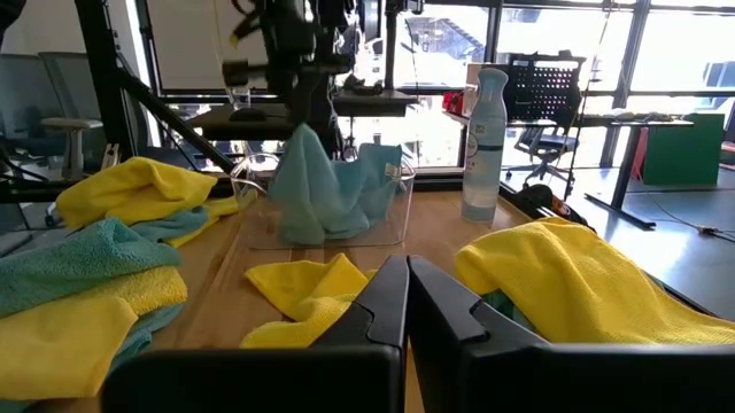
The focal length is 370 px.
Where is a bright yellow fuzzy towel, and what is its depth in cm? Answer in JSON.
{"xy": [310, 288], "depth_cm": 41.7}
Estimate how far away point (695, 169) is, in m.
3.577
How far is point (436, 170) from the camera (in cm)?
85.4
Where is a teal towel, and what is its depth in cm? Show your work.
Pixel: (103, 252)
Edges: (74, 234), (90, 287)
Apparent span = sqrt((90 - 74)^2 + (287 - 234)^2) = 55 px
Physical span: about 4.9 cm
Depth = focal length * physical span / apparent span = 370 * 4.9 / 55 = 33.0 cm
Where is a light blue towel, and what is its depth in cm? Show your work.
Pixel: (333, 195)
Edges: (273, 178), (389, 204)
Apparent span = sqrt((389 - 273)^2 + (204 - 178)^2) = 119 px
Physical span: about 17.7 cm
Depth = focal length * physical span / apparent span = 370 * 17.7 / 119 = 55.0 cm
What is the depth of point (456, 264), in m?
0.366
